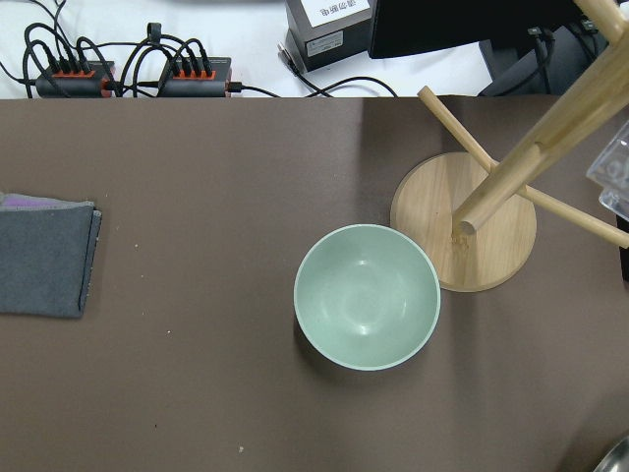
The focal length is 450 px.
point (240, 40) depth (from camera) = 66 centimeters.
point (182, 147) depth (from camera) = 52 centimeters.
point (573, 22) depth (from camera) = 59 centimeters.
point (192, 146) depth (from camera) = 52 centimeters.
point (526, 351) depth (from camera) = 46 centimeters.
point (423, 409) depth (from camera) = 45 centimeters.
